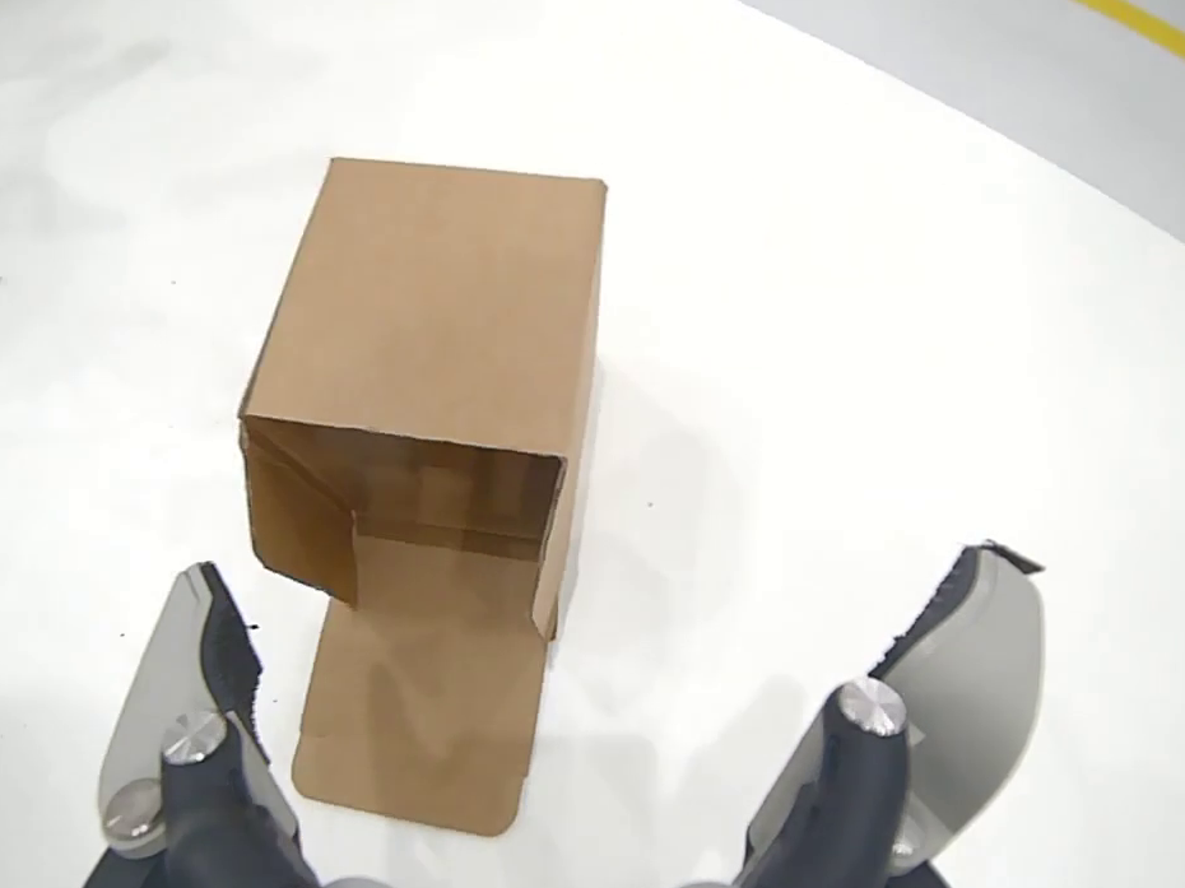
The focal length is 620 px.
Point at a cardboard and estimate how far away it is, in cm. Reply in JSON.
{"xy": [417, 403], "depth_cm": 14.0}
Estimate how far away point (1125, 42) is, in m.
1.082
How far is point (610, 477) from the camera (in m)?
0.229
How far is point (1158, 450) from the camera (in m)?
0.211
